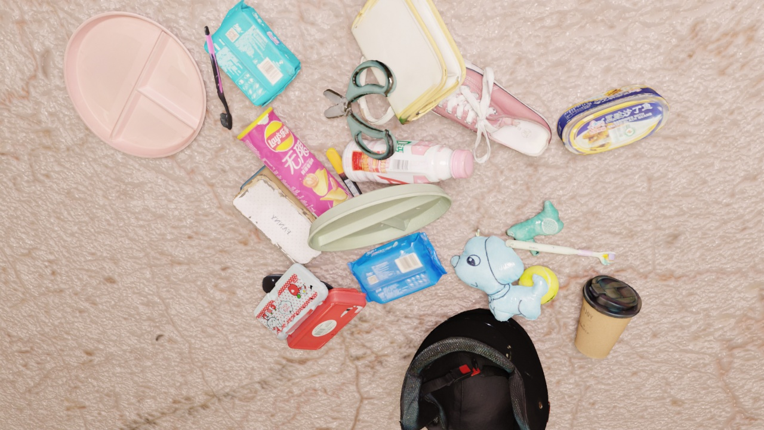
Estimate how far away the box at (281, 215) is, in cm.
92.1
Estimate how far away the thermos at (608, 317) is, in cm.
93.3
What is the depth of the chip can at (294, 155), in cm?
87.5
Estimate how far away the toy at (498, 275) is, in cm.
91.1
